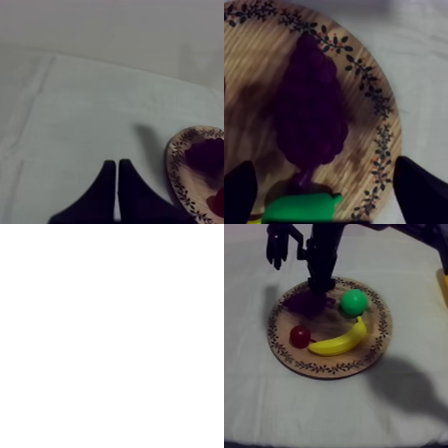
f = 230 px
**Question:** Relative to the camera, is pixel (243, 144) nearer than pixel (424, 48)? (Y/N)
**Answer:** Y

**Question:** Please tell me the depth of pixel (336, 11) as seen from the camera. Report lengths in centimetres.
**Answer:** The picture puts pixel (336, 11) at a depth of 21.3cm.

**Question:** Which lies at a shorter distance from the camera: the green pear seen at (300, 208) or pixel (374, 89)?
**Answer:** Between the green pear seen at (300, 208) and pixel (374, 89), the one that comes first in depth is the green pear seen at (300, 208).

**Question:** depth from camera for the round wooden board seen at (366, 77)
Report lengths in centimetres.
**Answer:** The round wooden board seen at (366, 77) lies at roughly 22.6cm from the camera.

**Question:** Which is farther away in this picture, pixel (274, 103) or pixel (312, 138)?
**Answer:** In terms of distance to the camera, between pixel (274, 103) and pixel (312, 138) the larger belongs to pixel (274, 103).

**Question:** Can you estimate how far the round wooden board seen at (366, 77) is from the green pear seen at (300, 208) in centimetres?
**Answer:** In the real scene, the green pear seen at (300, 208) and the round wooden board seen at (366, 77) are separated by 13.9cm, point to point.

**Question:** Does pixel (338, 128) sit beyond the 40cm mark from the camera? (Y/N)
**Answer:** N

